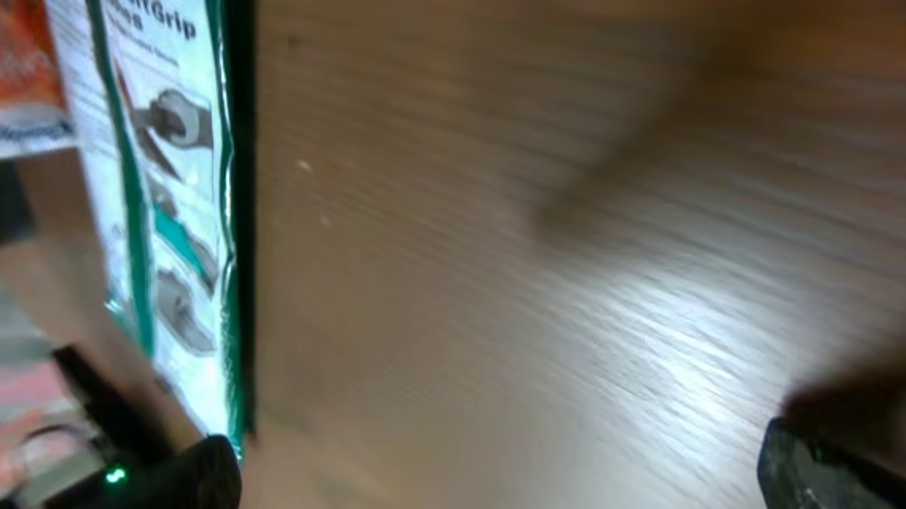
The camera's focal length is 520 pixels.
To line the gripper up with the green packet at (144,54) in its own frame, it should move 115 millimetres left and 70 millimetres up.
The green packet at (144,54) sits 176 millimetres from the gripper's fingertips.
